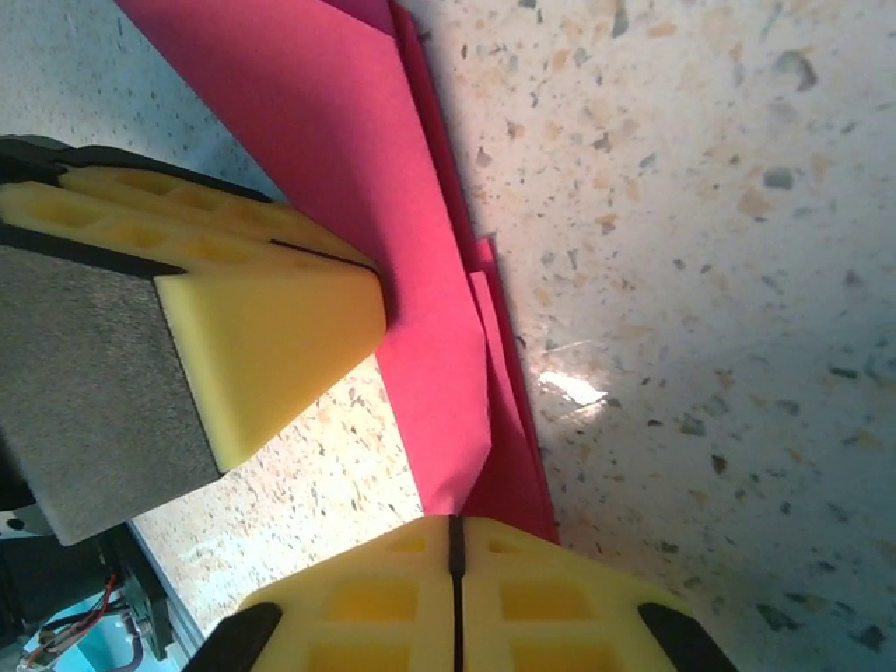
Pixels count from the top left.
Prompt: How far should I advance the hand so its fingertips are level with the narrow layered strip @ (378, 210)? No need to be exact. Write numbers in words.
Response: Three centimetres

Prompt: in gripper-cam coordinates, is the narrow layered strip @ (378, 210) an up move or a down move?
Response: Up

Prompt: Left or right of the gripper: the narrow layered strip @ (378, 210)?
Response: Left

